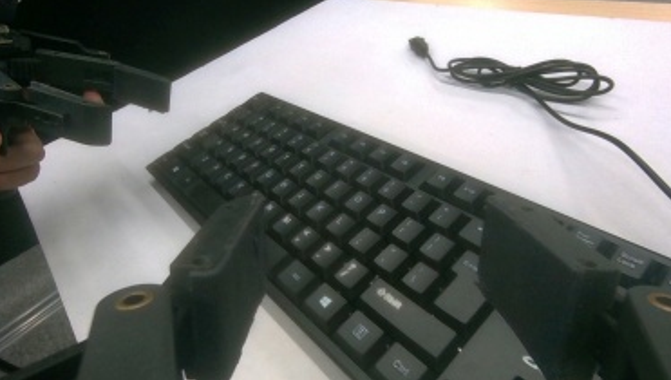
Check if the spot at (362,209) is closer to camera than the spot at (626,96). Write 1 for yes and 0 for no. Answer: 1
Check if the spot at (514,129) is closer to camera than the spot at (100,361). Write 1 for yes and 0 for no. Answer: 0
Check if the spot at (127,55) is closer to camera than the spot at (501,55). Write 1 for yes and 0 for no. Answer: 0
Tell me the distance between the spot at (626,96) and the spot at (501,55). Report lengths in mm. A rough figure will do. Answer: approximately 119 millimeters
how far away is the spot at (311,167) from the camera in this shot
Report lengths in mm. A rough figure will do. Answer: approximately 268 millimeters
